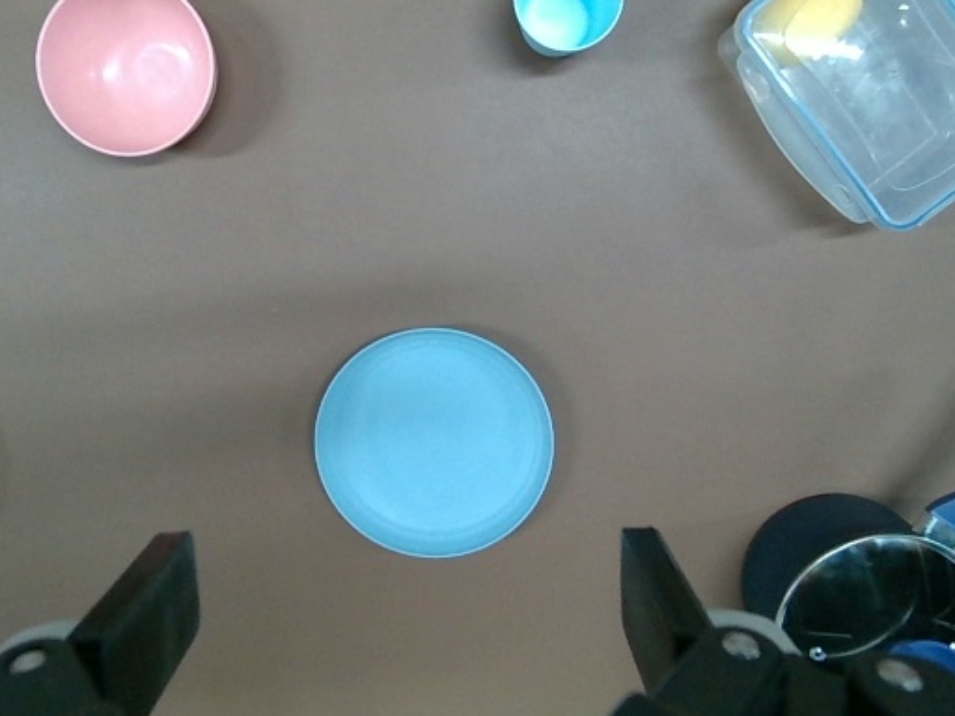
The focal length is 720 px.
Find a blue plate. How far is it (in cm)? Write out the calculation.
Position in the image: (431, 433)
Endpoints: (316, 442), (553, 442)
Size in the image = 553 - 316 = 237 px
Actual size ≈ 20.1 cm
Distance = focal length * actual size / size in the image = 720 * 20.1 / 237 = 61.1 cm
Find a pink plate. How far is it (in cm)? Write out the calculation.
Position in the image: (125, 55)
Endpoints: (63, 126), (187, 2)
Size in the image = sqrt((187 - 63)^2 + (126 - 2)^2) = 175 px
Actual size ≈ 13.7 cm
Distance = focal length * actual size / size in the image = 720 * 13.7 / 175 = 56.4 cm
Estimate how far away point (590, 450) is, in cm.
62.1
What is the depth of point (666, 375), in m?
0.610
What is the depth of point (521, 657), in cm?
64.5
